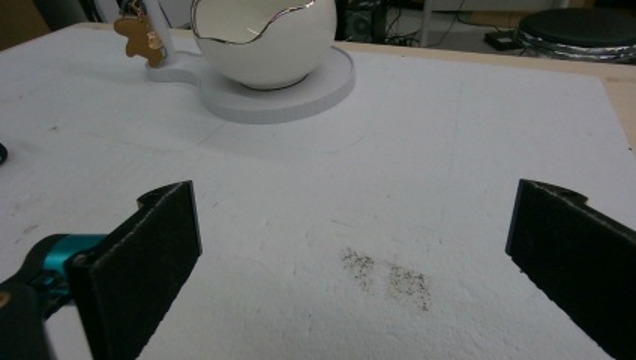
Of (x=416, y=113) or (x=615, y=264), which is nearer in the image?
(x=615, y=264)

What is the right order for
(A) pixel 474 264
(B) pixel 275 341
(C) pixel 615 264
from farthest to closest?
(A) pixel 474 264, (B) pixel 275 341, (C) pixel 615 264

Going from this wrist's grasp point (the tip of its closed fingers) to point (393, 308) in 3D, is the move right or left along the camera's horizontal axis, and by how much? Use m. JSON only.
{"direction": "right", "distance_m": 0.030}

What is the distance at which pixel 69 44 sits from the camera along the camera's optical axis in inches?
20.12

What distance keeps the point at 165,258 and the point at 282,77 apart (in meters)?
0.247

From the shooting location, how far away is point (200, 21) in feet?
0.993

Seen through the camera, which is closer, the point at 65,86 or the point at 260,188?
the point at 260,188

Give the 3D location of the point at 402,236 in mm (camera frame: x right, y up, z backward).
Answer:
(51, -35, -198)

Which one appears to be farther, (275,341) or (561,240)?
(275,341)

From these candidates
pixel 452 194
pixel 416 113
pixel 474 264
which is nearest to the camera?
pixel 474 264

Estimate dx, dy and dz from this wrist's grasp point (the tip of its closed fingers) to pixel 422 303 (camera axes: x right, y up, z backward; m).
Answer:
(0.045, -0.057, -0.054)

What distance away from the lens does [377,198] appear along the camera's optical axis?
222 millimetres

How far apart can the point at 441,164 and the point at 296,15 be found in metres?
0.161

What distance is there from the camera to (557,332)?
151 mm

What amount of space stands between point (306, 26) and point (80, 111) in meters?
0.261

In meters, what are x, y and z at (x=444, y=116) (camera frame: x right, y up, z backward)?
(0.112, 0.056, -0.289)

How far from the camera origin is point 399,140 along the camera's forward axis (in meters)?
0.268

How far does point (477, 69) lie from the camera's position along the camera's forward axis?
0.348 meters

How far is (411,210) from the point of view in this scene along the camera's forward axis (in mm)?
212

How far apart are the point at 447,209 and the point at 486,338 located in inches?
3.18

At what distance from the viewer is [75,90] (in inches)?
15.12

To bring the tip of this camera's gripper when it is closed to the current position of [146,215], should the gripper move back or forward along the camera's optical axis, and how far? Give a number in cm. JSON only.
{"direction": "back", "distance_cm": 4.5}

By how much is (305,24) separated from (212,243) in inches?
7.31

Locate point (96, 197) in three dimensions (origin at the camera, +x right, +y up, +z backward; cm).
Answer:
(-16.6, -1.3, -24.3)

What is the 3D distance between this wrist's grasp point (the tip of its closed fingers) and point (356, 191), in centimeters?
11.7

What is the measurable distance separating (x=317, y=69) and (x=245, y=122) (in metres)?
0.099

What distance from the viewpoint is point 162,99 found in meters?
0.351
